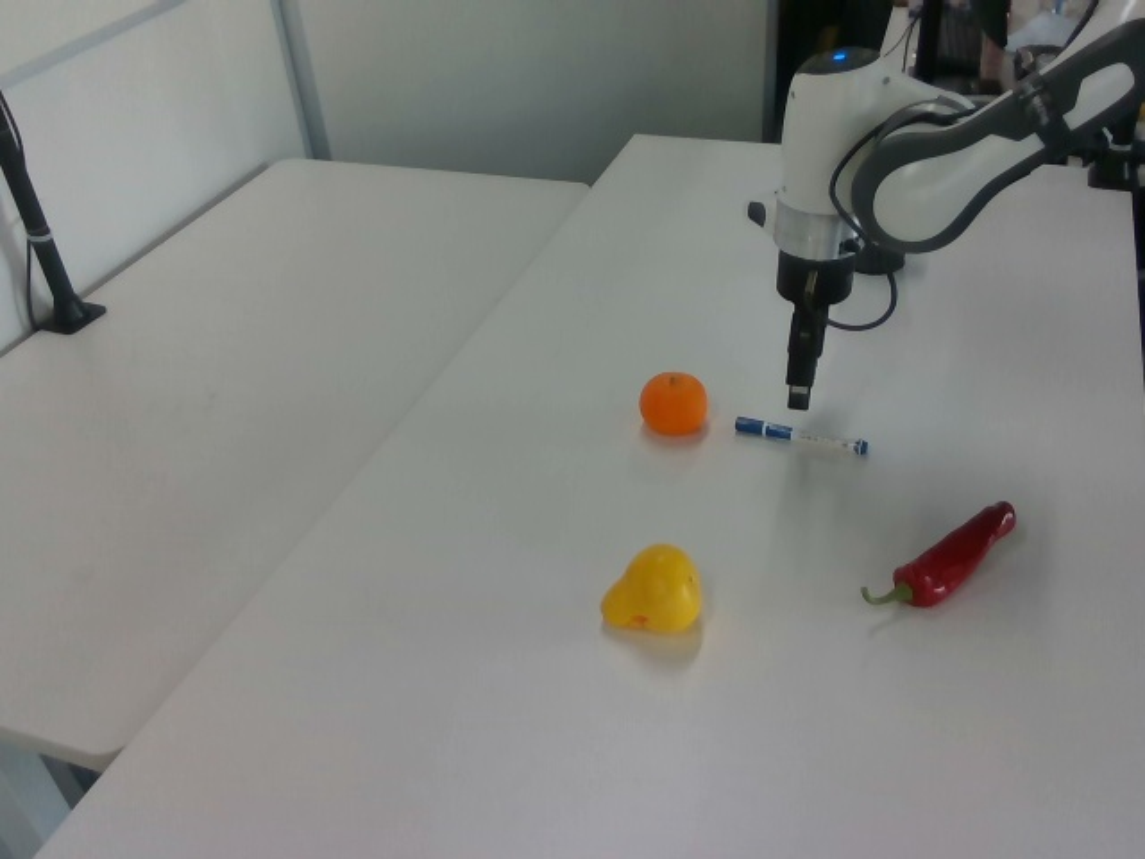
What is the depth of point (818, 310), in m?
1.07
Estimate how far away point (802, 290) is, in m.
1.06
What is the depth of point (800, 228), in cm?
101.9
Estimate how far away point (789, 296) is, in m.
1.07
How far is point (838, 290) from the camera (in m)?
1.06
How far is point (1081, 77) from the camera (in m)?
0.81
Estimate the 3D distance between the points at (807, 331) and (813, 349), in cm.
1.8
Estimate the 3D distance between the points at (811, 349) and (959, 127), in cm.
26.6
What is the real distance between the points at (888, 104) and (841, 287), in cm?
18.2
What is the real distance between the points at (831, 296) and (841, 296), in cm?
1.3
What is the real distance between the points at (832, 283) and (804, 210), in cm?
8.4
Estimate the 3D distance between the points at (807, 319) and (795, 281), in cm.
4.2
